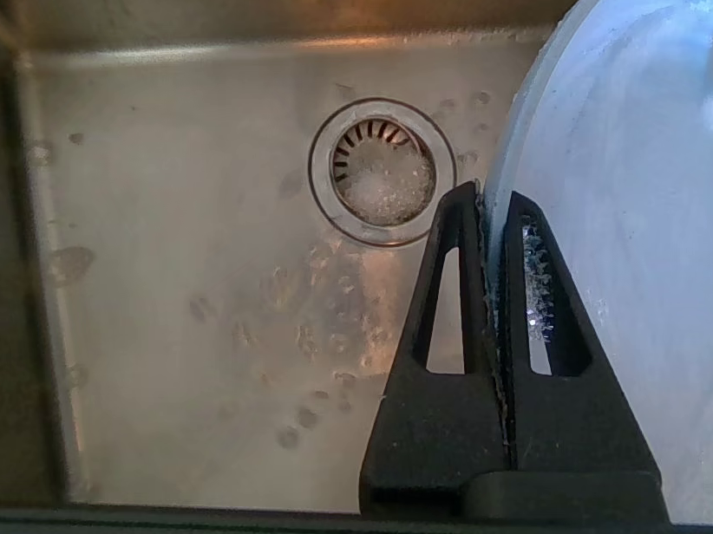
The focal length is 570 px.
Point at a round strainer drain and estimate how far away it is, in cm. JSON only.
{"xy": [381, 155], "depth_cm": 41.5}
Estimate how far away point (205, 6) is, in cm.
33.2
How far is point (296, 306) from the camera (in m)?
0.385
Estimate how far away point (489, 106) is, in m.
0.444
